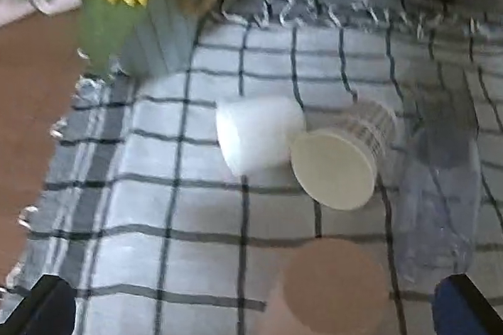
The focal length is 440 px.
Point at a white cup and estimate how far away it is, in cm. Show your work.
Pixel: (256, 129)
Edges: (256, 98), (267, 168)
Size in pixels = √((267 - 256)² + (168 - 98)²) = 71 px
Actual size ≈ 5.9 cm
Depth = focal length · actual size / size in pixels = 440 · 5.9 / 71 = 36.6 cm
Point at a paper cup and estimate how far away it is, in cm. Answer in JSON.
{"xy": [338, 161], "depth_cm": 33.6}
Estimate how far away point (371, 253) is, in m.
0.335
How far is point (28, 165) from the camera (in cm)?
39.3
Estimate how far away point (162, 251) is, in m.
0.333
